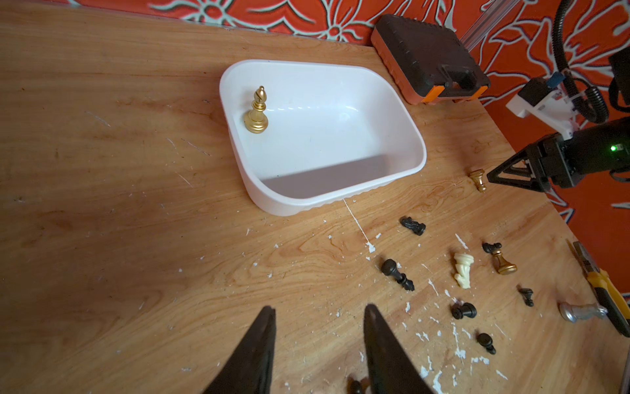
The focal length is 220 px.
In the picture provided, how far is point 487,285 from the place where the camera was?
0.33 metres

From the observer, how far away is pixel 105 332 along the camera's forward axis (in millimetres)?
160

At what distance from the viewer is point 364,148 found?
0.34 metres

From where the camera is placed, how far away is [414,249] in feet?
0.99

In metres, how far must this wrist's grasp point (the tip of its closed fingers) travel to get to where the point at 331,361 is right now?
0.15

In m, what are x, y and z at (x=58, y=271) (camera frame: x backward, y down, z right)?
(-0.163, 0.056, -0.192)

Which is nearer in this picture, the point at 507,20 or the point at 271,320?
the point at 271,320

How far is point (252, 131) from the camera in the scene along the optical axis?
0.888ft

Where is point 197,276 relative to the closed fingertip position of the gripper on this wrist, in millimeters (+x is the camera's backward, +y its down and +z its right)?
(-100, 21, -107)

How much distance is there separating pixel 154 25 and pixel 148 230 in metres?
0.26

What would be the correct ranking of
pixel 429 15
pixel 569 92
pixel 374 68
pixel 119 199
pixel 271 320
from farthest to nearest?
pixel 429 15 > pixel 374 68 > pixel 569 92 > pixel 119 199 > pixel 271 320

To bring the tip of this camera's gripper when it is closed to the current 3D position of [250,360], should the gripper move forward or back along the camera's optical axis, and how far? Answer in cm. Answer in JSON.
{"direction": "back", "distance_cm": 2.9}

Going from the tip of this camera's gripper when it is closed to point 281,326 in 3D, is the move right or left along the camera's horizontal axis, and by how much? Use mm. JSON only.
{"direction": "left", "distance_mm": 35}

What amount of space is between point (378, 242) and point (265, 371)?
0.22 metres

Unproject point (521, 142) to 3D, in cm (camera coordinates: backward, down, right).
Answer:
(-61.1, -12.3, 56.3)

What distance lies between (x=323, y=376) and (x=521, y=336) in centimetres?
30.8

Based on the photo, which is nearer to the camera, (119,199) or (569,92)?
(119,199)

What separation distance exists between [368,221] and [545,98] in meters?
0.31

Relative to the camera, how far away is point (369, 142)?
1.155 feet

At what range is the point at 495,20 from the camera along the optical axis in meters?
0.60

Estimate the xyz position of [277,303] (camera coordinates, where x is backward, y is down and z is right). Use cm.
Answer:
(-21.0, 10.1, -4.0)

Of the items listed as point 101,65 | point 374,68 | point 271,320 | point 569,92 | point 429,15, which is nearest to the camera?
point 271,320

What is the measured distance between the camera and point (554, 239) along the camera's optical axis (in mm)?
455

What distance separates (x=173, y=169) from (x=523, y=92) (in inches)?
19.21

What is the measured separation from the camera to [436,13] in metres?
0.53

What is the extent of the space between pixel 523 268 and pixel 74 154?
61.8 cm

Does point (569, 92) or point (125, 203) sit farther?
point (569, 92)
